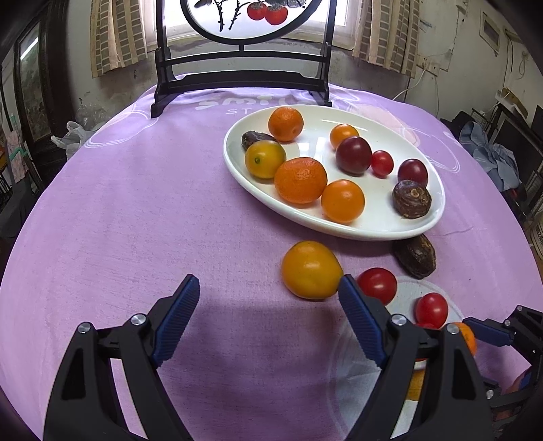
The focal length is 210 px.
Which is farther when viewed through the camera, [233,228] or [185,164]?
[185,164]

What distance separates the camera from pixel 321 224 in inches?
5.19

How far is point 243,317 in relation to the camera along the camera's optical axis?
0.410 ft

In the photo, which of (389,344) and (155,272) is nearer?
(389,344)

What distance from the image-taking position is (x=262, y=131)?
0.829ft

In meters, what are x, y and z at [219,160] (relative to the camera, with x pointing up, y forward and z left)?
(0.069, 0.226, 0.058)

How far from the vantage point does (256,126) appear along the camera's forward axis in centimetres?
24.8

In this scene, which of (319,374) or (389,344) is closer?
(389,344)

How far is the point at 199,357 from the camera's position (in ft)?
0.342

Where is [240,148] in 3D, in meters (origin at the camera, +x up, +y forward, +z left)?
(0.078, 0.215, 0.033)

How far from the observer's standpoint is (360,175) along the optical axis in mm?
216

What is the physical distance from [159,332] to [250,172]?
151 millimetres

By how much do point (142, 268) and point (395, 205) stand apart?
0.232 m

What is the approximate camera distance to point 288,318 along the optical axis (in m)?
0.127

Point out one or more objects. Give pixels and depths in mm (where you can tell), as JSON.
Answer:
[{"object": "purple cloth", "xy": [135, 204], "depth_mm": 177}, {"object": "white oval plate", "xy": [418, 224]}, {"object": "yellow-orange fruit", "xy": [310, 270], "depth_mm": 120}, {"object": "black-framed round painted screen", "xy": [244, 40]}]

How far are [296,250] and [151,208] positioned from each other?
141mm

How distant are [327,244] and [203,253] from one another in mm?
98

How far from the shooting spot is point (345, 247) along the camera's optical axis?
0.536 feet
